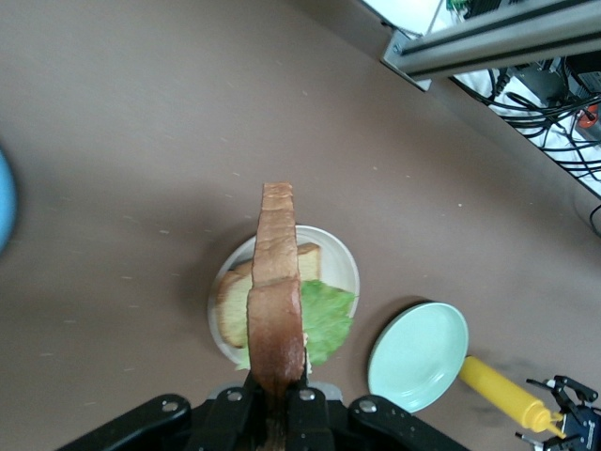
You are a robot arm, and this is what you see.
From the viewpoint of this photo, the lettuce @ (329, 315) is 471mm away.
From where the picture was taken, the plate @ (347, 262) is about 487mm away.
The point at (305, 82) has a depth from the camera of 423mm.
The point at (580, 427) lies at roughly 553mm from the camera.
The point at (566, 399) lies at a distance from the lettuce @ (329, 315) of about 439mm.
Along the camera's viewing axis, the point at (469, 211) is 583mm out.
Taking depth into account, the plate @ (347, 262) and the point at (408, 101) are 230mm apart.
